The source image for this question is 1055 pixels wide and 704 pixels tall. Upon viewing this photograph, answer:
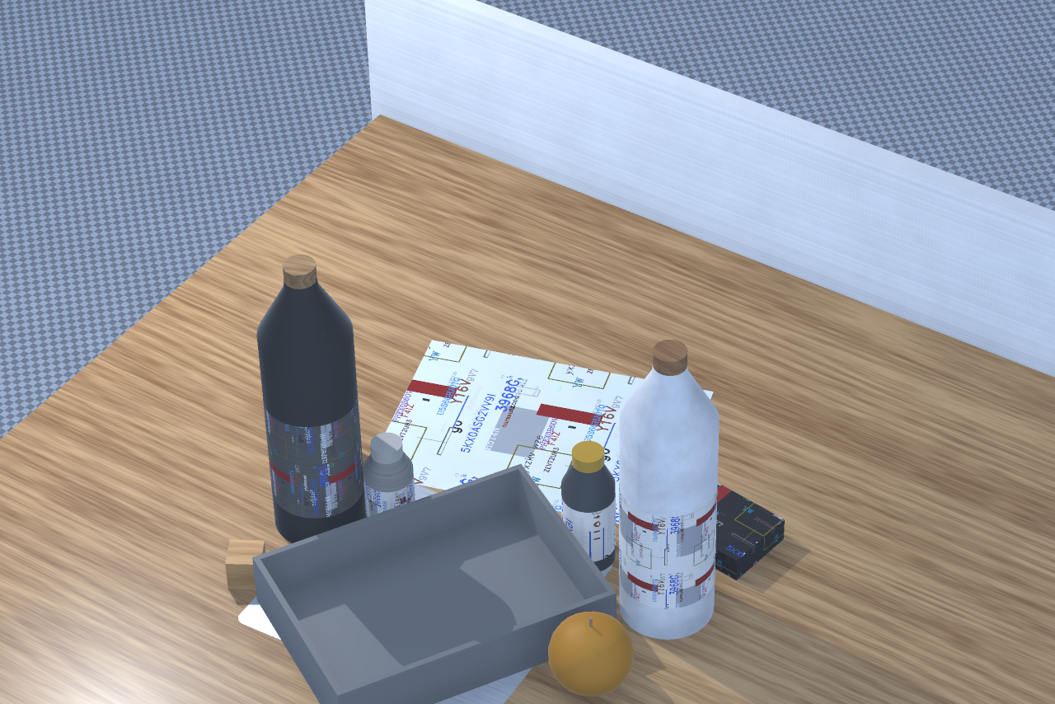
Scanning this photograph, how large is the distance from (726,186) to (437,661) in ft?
2.326

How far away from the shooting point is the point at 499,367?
3.157 m

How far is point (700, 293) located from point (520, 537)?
409mm

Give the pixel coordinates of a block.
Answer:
[242,562]

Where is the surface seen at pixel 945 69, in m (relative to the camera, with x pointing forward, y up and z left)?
(4.587, 0.415, -0.615)

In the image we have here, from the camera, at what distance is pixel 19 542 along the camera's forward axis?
2.977 m

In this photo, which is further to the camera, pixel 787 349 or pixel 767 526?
pixel 787 349

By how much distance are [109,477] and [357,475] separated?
27.1 cm

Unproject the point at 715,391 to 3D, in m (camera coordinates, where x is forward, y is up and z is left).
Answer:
(3.123, -0.039, -0.189)

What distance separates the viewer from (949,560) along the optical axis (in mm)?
2934

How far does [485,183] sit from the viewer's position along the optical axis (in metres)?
3.391

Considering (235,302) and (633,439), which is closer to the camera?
(633,439)

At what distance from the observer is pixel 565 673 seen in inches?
109.19

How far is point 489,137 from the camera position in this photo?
3.408 m

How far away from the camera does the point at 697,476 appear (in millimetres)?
2740

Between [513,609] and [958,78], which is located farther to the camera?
[958,78]

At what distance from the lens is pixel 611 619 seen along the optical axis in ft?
9.160

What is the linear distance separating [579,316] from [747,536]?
389 mm
